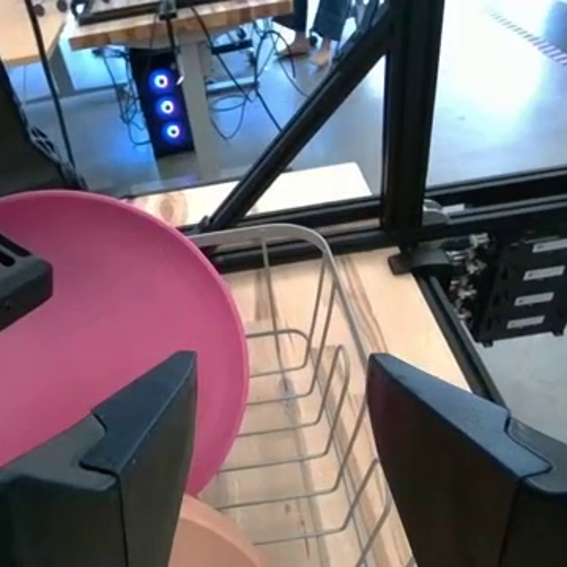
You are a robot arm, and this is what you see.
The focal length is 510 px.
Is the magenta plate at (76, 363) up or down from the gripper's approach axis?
Down
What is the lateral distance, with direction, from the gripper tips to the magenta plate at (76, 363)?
Left by 10.2 centimeters
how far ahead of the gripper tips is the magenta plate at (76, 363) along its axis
Approximately 15.9 centimeters
